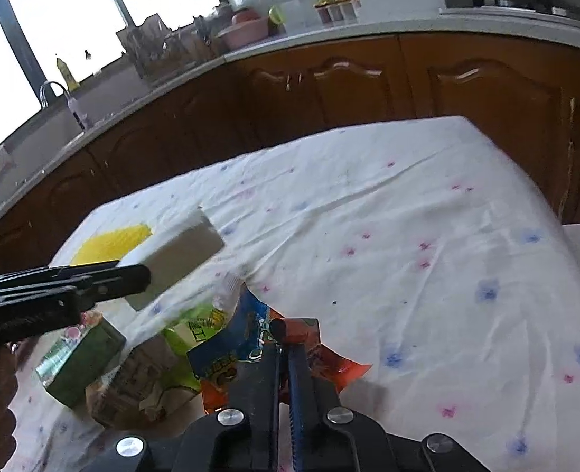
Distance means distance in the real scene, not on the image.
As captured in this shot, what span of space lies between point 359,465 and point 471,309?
0.474 feet

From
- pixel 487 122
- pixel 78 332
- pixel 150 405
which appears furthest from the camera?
pixel 487 122

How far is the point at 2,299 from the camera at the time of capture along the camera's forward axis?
0.354 feet

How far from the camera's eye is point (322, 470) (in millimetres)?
59

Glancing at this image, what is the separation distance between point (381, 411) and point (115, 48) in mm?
2058

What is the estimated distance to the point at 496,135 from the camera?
1.984 ft

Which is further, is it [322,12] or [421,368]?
[322,12]

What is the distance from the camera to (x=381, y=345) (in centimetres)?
17.2

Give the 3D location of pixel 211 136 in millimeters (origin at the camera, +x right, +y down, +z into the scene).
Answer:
(-345, -448, 1375)

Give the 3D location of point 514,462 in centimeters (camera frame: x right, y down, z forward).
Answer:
(10.4, 9.8, 9.4)

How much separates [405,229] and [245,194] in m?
0.194

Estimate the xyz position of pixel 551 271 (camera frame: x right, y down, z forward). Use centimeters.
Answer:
(16.9, 1.8, 16.0)

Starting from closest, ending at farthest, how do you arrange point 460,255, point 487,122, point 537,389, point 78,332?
point 537,389 < point 460,255 < point 78,332 < point 487,122

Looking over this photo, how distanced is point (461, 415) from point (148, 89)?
185.4 cm

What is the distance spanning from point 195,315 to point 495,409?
0.195m

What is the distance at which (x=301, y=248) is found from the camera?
262 millimetres

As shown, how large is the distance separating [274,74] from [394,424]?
1201 mm

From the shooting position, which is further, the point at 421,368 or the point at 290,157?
the point at 290,157

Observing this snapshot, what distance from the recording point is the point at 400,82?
0.739 metres

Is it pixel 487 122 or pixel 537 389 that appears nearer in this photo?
pixel 537 389

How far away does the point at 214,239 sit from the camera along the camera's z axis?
0.681 feet

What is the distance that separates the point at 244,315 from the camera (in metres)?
0.143

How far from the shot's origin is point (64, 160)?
41.78 inches
